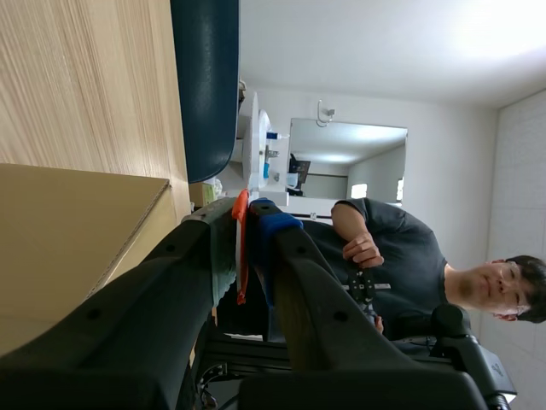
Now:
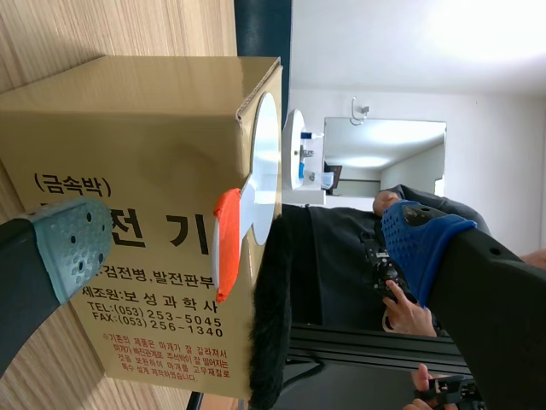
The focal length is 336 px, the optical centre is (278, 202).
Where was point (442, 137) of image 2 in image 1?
[404, 140]
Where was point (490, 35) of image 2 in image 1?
[448, 49]
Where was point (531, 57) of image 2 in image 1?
[484, 71]
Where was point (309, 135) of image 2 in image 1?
[274, 135]
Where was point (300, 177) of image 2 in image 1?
[265, 177]
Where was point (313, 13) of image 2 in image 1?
[278, 16]
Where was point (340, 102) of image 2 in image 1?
[307, 104]
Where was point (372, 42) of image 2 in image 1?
[337, 48]
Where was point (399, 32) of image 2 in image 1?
[363, 40]
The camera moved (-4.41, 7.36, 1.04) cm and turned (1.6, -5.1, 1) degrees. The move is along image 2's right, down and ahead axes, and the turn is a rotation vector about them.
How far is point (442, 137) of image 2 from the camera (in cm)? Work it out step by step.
In image 1: (404, 140)
Lens distortion: small
Without the rotation = (404, 140) rotated by (-1.6, 5.1, -1) degrees = (438, 145)
Shift in y = 145 − 137 = 8 px, too small to triangulate
Depth ≈ 256.8 cm
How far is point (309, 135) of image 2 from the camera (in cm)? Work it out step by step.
In image 1: (274, 135)
Lens distortion: small
Without the rotation = (274, 135) rotated by (-1.6, 5.1, -1) degrees = (303, 144)
Shift in y = 144 − 135 = 9 px, too small to triangulate
Depth ≈ 250.7 cm
